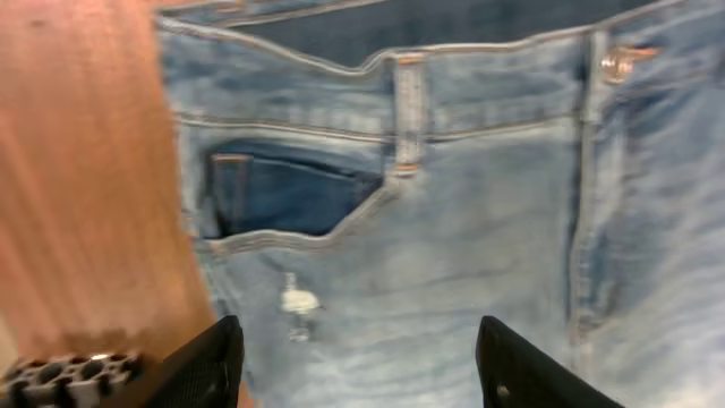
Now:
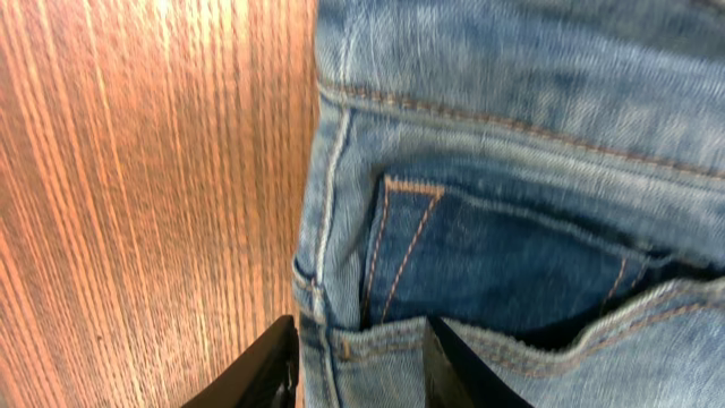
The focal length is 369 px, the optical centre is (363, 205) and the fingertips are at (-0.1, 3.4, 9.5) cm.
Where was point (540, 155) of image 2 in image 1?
[287, 134]
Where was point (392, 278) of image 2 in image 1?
[235, 208]
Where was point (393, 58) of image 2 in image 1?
[195, 100]
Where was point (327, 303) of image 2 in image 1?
[198, 224]
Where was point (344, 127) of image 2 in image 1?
[183, 133]
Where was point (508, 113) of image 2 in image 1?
[260, 117]
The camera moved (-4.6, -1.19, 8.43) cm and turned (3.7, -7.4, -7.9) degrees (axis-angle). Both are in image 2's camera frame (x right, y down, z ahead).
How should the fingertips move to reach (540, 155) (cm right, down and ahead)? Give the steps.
Same point in image 1: (287, 134)
Lens distortion: small
Corrected for the turn = (287, 134) rotated by (-3.7, 7.4, 7.9) degrees = (345, 153)
Shift in x = 345 - 540 = -195 px
Pixels from centre = 345 - 363 = -18 px
Depth = (focal length * move right - pixels from centre * move ahead) / shift = (369 * (-4.6) - (-18) * 8.43) / (-195) = (-1697.4 - (-151.74)) / (-195) = -1545.66 / (-195) = 7.9 cm
Right of the camera = (x - centre x) * depth / focal length = (540 - 363) * 7.9 / 369 = 3.8 cm
Down from the camera = (y - centre y) * depth / focal length = (155 - 205) * 7.9 / 369 = -1.1 cm
From the fingertips = (right, down, depth) - fingertips = (3.8, -1.1, 7.9) - (-0.1, 3.4, 9.5) = (3.9, -4.5, -1.6) cm
Between the fingers? no
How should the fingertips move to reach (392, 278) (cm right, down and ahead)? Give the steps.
Same point in image 1: (235, 208)
Lens distortion: small
Corrected for the turn = (235, 208) rotated by (-3.7, 7.4, 7.9) degrees = (285, 217)
Shift in x = 285 - 392 = -107 px
Pixels from centre = 285 - 363 = -78 px
Depth = (focal length * move right - pixels from centre * move ahead) / shift = (369 * (-4.6) - (-78) * 8.43) / (-107) = (-1697.4 - (-657.54)) / (-107) = -1039.86 / (-107) = 9.7 cm
Right of the camera = (x - centre x) * depth / focal length = (392 - 363) * 9.7 / 369 = 0.8 cm
Down from the camera = (y - centre y) * depth / focal length = (278 - 205) * 9.7 / 369 = 1.9 cm
From the fingertips = (right, down, depth) - fingertips = (0.8, 1.9, 9.7) - (-0.1, 3.4, 9.5) = (0.9, -1.5, 0.2) cm
Between the fingers? maybe
